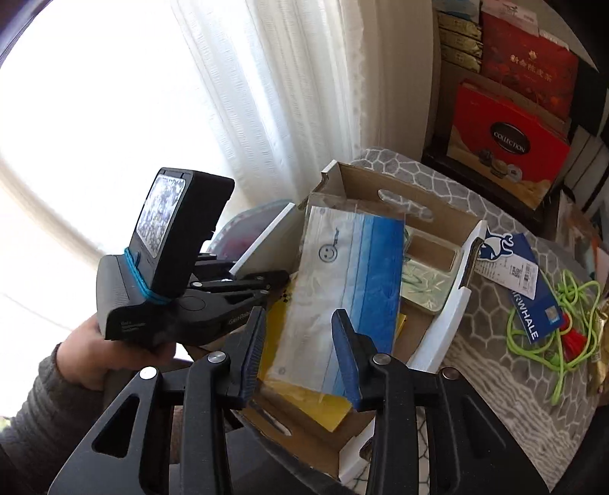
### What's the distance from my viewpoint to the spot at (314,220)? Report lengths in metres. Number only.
0.233

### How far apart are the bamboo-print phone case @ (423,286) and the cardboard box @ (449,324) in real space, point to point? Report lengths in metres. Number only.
0.058

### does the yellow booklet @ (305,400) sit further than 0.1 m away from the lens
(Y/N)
Y

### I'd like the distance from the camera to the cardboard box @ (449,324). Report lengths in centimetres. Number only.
13.4

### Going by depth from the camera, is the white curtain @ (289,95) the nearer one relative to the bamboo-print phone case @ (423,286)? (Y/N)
N

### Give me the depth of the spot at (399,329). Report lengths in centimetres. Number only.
18.6

